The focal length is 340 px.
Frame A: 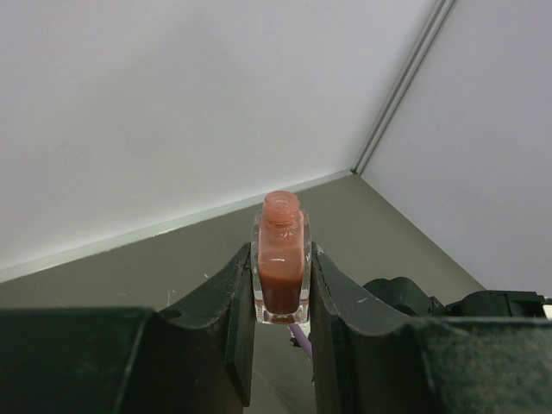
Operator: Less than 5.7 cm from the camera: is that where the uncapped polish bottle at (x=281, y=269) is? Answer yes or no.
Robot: no
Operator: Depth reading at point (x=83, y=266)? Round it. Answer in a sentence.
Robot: The depth of point (x=83, y=266) is 54 cm.
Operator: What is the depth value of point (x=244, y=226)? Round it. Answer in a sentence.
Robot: The distance between the lens and point (x=244, y=226) is 71 cm.
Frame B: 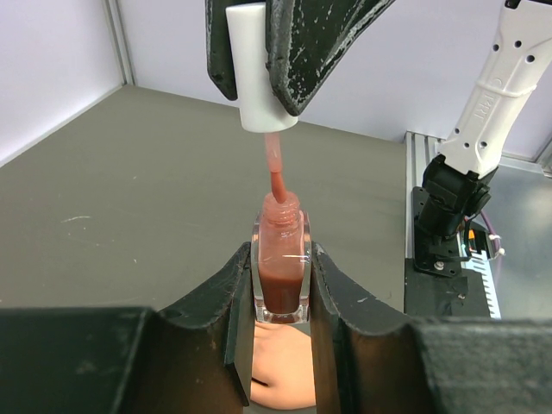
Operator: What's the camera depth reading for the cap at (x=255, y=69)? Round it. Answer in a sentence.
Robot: The cap at (x=255, y=69) sits 8 cm from the camera.
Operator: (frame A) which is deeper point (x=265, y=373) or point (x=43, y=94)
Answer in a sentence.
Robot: Of the two, point (x=265, y=373) and point (x=43, y=94), the farther is point (x=265, y=373).
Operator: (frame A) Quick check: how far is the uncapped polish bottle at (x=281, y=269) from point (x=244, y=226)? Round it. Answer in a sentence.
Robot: The 3D distance between the uncapped polish bottle at (x=281, y=269) and point (x=244, y=226) comes to 60 cm.
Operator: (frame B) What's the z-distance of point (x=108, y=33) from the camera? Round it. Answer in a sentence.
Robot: Relative to the camera, point (x=108, y=33) sits at a depth of 80 cm.
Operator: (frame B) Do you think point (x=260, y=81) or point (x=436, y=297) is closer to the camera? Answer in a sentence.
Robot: Checking point (x=260, y=81) against point (x=436, y=297), the one with less depth is point (x=260, y=81).
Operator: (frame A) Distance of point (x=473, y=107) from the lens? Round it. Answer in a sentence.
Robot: Point (x=473, y=107) lies at roughly 73 cm from the camera.
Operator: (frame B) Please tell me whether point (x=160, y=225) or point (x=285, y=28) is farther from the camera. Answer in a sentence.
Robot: As for point (x=160, y=225) and point (x=285, y=28), the farther away is point (x=160, y=225).
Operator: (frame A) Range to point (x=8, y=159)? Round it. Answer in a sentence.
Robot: Point (x=8, y=159) appears at a camera distance of 42 cm.
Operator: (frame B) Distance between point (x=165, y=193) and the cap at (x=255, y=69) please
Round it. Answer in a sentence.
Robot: The distance from point (x=165, y=193) to the cap at (x=255, y=69) is 53 cm.
